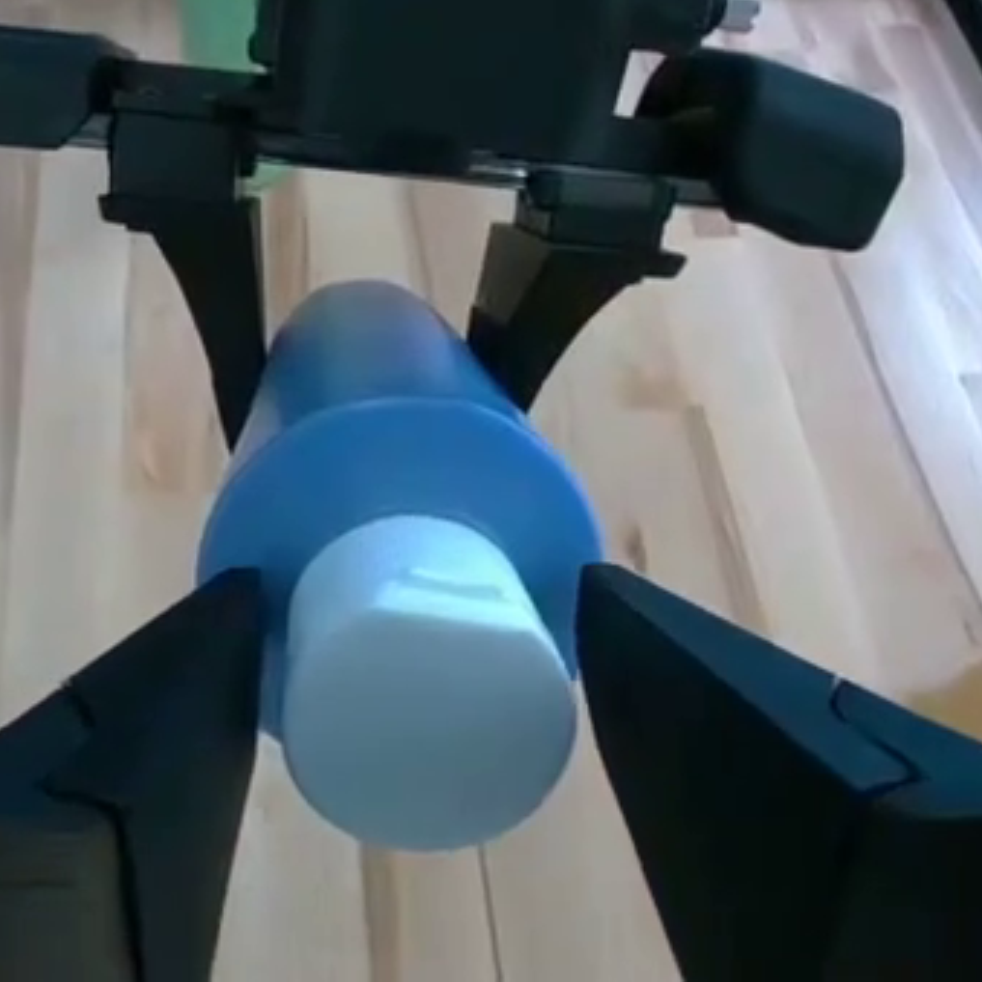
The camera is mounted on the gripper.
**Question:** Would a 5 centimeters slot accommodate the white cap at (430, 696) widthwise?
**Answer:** yep

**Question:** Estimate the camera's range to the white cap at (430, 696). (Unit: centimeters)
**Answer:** Somewhere near 8.6 centimeters.

